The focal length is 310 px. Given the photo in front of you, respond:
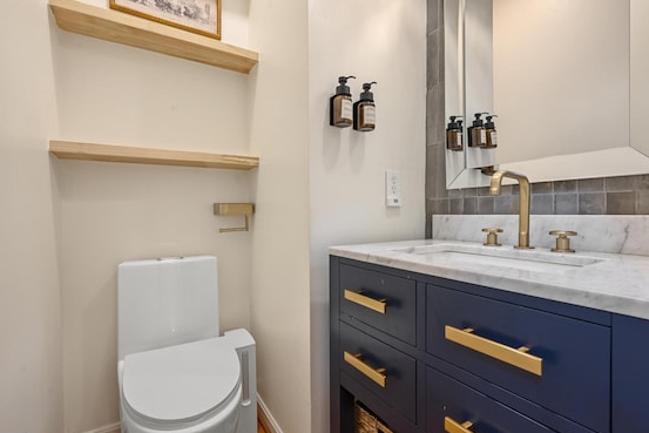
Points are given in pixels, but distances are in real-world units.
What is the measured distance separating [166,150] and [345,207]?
0.88m

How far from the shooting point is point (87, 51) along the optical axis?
1420 millimetres

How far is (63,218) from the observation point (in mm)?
1396

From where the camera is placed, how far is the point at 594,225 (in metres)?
0.99

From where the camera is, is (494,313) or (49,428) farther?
(49,428)

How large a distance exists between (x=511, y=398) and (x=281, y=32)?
1.51 meters

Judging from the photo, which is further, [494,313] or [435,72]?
[435,72]

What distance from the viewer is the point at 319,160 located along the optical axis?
1218 mm

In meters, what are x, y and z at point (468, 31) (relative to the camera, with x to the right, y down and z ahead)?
(0.62, -0.80, 1.35)

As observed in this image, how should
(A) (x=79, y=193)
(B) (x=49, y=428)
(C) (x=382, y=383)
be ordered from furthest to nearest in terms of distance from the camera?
(A) (x=79, y=193), (B) (x=49, y=428), (C) (x=382, y=383)

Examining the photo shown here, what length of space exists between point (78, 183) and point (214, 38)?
3.26 feet

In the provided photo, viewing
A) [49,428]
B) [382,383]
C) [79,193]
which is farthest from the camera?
[79,193]

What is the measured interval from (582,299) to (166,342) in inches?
61.9

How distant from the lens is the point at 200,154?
1496mm

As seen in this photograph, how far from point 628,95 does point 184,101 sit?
1.81 m

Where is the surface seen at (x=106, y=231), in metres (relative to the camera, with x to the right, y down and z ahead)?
(-1.04, 0.07, 1.49)

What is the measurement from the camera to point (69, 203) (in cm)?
141

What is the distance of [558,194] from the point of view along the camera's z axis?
1.08m

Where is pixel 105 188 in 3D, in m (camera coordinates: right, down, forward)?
(-1.04, -0.14, 1.48)

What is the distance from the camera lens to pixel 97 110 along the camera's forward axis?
4.77 feet

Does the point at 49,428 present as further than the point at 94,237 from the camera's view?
No

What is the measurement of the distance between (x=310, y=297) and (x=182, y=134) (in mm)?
1104

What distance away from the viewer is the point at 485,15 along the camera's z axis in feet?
4.23
